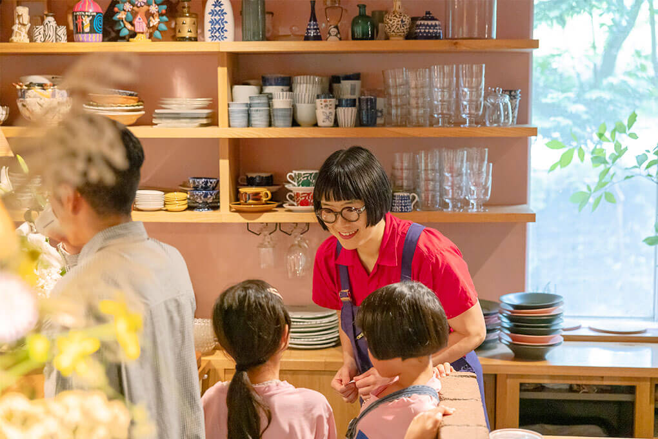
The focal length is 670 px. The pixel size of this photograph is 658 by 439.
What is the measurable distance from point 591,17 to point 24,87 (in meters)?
2.39

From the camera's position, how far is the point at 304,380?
2670mm

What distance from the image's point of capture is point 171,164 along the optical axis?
9.90 feet

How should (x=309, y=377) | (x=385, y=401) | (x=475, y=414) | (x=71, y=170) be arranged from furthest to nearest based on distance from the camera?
(x=309, y=377)
(x=385, y=401)
(x=475, y=414)
(x=71, y=170)

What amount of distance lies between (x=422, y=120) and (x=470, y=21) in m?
0.44

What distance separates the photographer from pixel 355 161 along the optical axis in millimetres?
1706

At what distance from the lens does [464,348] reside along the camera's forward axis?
179 centimetres

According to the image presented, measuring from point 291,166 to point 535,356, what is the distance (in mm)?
1307

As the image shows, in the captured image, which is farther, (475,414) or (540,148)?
(540,148)

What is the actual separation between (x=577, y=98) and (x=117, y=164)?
3.04m

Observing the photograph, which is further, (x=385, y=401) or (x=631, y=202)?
(x=631, y=202)

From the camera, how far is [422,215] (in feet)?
8.78

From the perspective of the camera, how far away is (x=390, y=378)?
4.68 feet

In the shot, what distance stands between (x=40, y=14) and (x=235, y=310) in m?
2.12

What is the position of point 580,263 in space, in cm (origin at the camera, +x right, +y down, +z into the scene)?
(119, 21, 317)

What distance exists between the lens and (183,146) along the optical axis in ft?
9.88

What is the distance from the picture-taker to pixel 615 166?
3.10 m

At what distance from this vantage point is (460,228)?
301 cm

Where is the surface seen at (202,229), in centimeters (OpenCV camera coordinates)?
(-58, 5, 308)

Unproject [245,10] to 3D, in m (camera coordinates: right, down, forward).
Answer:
(-0.33, -0.84, 2.69)

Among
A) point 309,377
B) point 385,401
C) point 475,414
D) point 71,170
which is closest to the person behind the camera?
point 71,170

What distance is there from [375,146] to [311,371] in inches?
40.0
